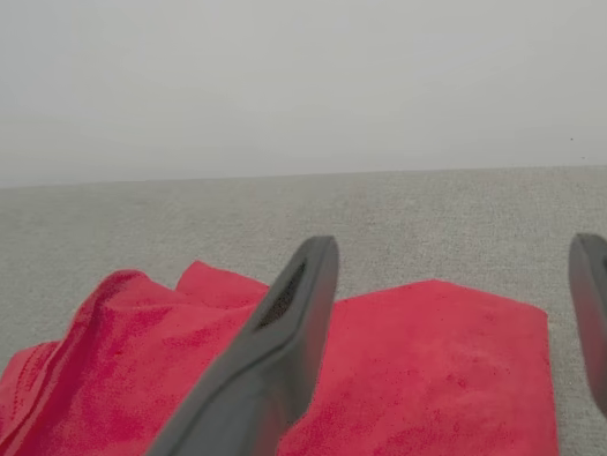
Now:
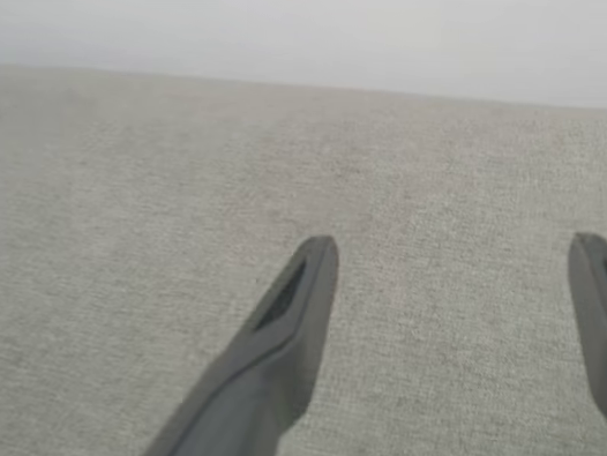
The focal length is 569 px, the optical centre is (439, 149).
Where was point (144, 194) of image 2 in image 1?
[215, 255]
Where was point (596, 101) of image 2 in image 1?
[562, 166]
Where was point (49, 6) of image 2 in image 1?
[95, 134]
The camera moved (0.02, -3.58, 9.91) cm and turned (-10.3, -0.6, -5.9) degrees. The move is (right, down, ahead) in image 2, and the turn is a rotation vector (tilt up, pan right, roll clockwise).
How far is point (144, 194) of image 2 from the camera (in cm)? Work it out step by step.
In image 1: (215, 255)
Lens distortion: small
Without the rotation = (215, 255) rotated by (10.3, 0.6, 5.9) degrees = (220, 129)
Disparity in x = 220 - 144 = 76 px
Pixels from centre = 220 - 439 = -219 px
Depth = (focal length * move right - pixels from centre * move ahead) / disparity = (569 * 0.02 - (-219) * 9.91) / 76 = (11.38 - (-2170.29)) / 76 = 2181.67 / 76 = 28.7 cm
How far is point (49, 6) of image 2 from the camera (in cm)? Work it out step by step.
In image 1: (95, 134)
Lens distortion: too large to triangulate
Estimated depth ≈ 59.0 cm
